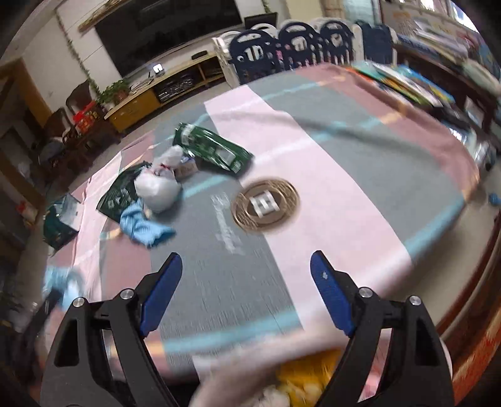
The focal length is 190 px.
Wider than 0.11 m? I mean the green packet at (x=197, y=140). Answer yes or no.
no
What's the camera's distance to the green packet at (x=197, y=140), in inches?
11 in, roughly.
